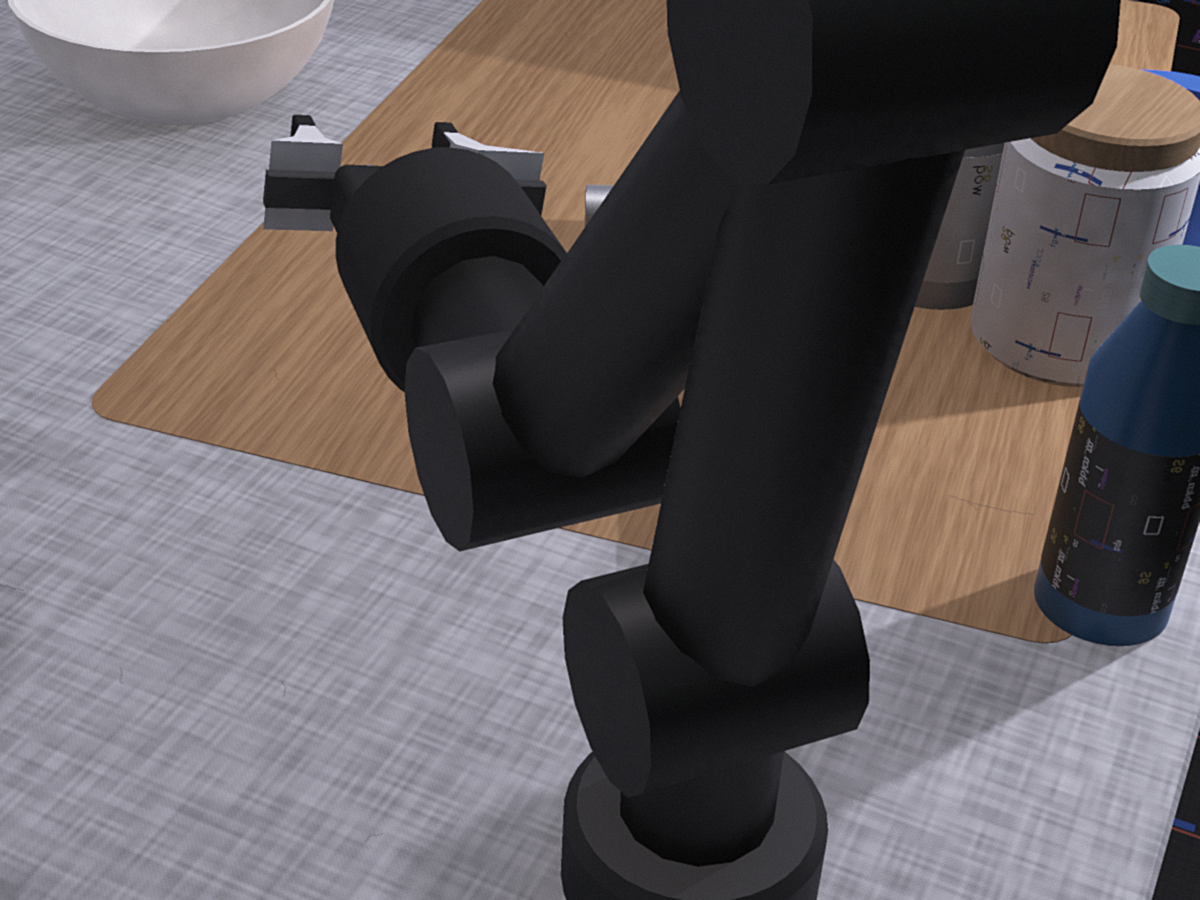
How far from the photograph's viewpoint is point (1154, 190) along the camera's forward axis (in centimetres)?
73.7

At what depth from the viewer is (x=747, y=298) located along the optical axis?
0.391 m

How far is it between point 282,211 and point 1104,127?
33.4cm

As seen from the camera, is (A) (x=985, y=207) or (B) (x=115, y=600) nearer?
(B) (x=115, y=600)

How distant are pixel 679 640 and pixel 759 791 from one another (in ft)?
0.229

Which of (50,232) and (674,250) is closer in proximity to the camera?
(674,250)

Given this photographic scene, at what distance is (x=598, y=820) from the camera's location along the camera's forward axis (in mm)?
541

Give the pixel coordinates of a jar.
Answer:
[1085, 224]

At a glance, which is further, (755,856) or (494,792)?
(494,792)

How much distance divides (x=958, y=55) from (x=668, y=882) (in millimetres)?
280

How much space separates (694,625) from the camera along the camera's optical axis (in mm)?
467

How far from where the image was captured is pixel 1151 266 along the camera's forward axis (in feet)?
1.955

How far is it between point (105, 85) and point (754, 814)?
1.873 ft

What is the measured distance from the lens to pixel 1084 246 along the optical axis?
0.753 meters

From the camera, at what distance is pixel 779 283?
1.252ft

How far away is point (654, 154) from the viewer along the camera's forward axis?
0.403m

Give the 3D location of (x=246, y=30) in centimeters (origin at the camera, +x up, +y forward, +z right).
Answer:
(24.1, 103.1, -20.3)

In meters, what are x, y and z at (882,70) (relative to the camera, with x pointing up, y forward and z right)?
(0.069, 0.326, 0.051)
